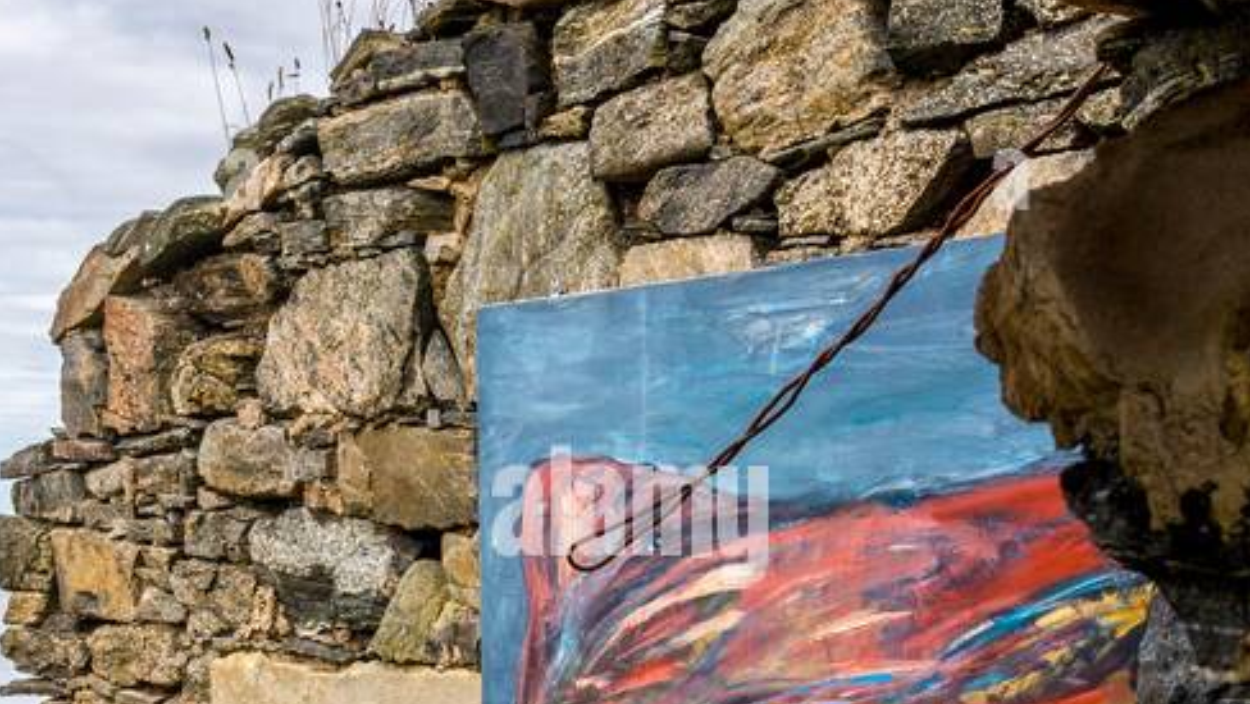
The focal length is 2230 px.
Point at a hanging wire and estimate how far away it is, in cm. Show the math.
Pixel: (828, 354)
Opposite edges: (575, 567), (1095, 88)
Span in the image = √((1095 − 575)² + (567 − 88)²) = 707 px
Real span ≈ 86.6 cm
Depth = focal length × real span ÷ span in the image = 2230 × 86.6 ÷ 707 = 273.2 cm
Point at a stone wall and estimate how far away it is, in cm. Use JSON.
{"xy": [359, 692], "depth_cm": 354.9}
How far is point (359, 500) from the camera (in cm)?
355.2
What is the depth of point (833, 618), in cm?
270.1
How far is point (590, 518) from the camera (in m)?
3.067
